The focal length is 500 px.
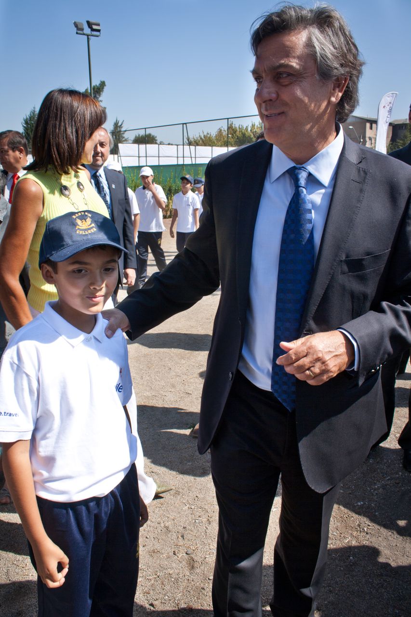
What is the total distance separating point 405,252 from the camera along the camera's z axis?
5.34ft

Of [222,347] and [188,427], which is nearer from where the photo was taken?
[222,347]

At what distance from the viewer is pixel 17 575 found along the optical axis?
7.90 feet

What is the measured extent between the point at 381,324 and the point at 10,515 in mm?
2411

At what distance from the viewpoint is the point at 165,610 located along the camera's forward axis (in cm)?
223

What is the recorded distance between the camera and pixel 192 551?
8.55ft

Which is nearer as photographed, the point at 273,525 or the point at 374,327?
the point at 374,327

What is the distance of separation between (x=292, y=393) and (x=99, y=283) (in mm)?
753

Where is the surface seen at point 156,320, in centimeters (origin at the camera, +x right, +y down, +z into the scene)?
(-21, 5, 209)

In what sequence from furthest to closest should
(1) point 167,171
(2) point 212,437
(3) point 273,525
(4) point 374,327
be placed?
1. (1) point 167,171
2. (3) point 273,525
3. (2) point 212,437
4. (4) point 374,327

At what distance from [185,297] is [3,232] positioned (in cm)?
120

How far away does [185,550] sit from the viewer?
2.61 meters

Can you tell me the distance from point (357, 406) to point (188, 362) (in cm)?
376

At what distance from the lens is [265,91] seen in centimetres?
170

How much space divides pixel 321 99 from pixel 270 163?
0.27 m

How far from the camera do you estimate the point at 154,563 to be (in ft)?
8.29

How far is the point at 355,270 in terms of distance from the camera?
160 centimetres

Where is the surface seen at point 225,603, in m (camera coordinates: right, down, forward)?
(0.08, 1.12, 1.88)

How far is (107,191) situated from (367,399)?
281 centimetres

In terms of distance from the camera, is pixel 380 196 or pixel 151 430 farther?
pixel 151 430

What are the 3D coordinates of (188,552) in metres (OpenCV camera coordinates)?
(-0.09, 1.28, 2.60)

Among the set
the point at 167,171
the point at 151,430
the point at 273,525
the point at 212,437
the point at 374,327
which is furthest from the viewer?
the point at 167,171

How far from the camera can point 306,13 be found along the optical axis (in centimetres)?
167
